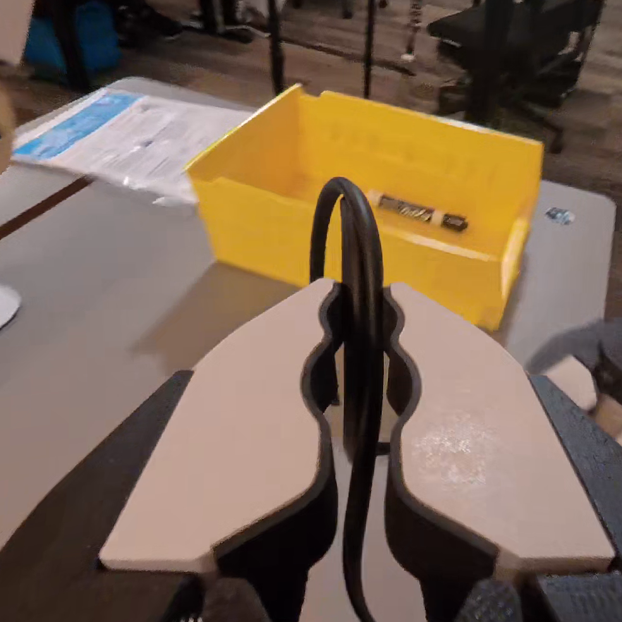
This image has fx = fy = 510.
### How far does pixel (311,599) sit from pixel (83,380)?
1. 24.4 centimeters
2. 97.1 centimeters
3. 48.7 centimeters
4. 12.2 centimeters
1

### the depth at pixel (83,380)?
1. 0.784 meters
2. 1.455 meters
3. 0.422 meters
3

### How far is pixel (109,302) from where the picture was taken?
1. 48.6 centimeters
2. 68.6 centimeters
1

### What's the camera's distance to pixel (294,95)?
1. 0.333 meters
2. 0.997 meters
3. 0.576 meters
3

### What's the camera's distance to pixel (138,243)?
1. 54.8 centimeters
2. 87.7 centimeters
1

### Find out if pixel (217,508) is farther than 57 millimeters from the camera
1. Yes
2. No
1

